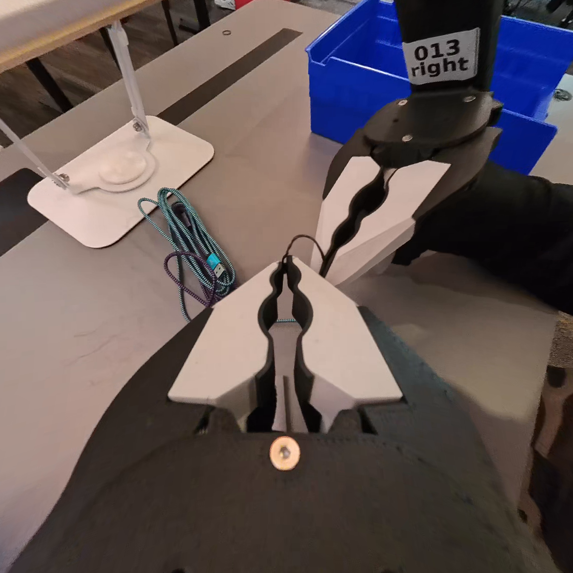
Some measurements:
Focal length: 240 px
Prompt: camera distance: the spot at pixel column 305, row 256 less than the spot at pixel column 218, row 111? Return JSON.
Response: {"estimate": true}

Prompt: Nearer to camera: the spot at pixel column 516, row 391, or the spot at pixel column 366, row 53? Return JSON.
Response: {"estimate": "spot at pixel column 516, row 391"}

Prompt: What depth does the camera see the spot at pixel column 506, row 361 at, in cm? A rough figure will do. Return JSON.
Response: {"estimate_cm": 24}

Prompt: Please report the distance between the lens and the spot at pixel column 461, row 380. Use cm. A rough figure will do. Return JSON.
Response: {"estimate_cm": 23}

